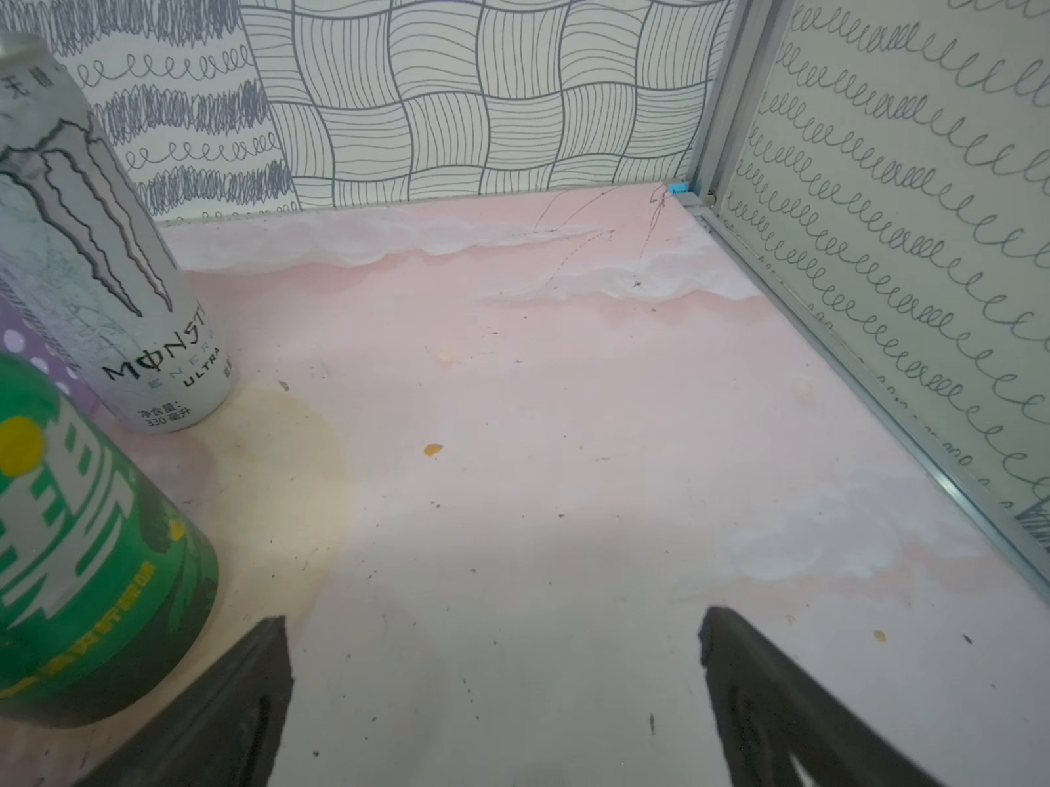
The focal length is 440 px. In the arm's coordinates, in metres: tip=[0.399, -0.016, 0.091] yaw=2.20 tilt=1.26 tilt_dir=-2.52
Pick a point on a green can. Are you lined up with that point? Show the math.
Green can: pixel (46, 575)
Where the gripper would land if it went straight down: (493, 719)
Error right in the picture ≈ -0.106 m
Error up in the picture ≈ 0.012 m
Picture right, in the arm's axes = (cos(yaw), sin(yaw)) = (cos(2.20), sin(2.20)) = (-0.589, 0.808)
Picture up, in the arm's axes = (-sin(yaw), cos(yaw)) = (-0.808, -0.589)
Move = error right × picture right + error up × picture up = -0.106 × (-0.589, 0.808) + 0.012 × (-0.808, -0.589) = (0.053, -0.093) m
New position = tip + move = (0.399, -0.016) + (0.053, -0.093) = (0.452, -0.109) m
Distance to move = √(0.053² + (-0.093)²) = 0.107 m
Lined up (within 0.02 m)? 0.107 ≥ 0.02, so no
